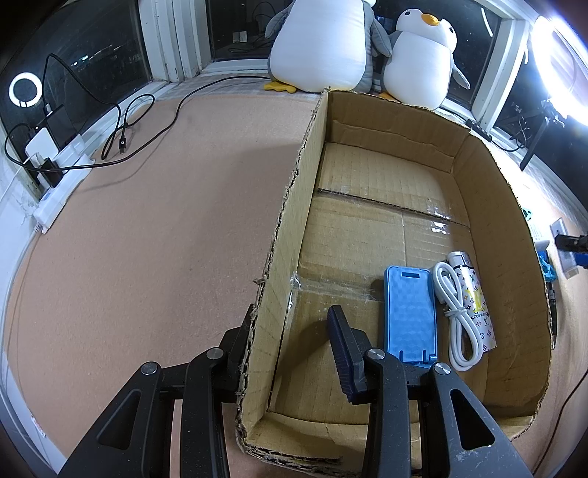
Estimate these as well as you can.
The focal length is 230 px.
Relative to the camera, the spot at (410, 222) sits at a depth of 17.0 cm.
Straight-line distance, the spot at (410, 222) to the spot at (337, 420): 15.6 cm.
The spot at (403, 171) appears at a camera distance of 20.1 cm.
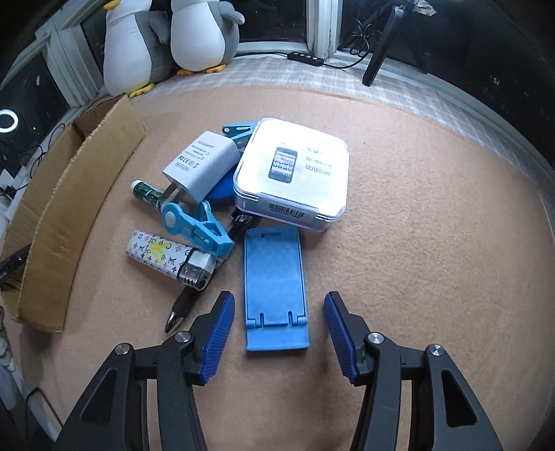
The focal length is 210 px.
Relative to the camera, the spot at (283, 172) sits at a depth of 12.5 cm.
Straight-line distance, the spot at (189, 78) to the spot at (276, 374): 44.6 cm.
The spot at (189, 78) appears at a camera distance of 28.3 cm.
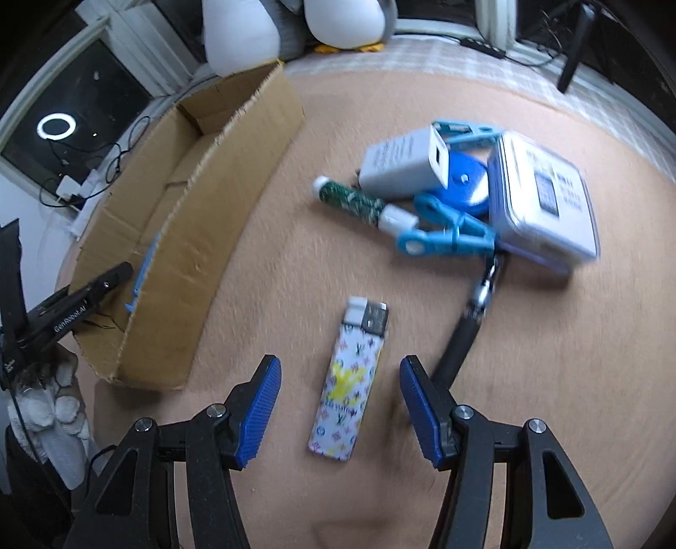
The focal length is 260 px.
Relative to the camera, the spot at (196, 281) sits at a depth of 14.3 cm.
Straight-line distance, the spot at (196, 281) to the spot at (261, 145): 10.5 cm.
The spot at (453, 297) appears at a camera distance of 12.8 cm.
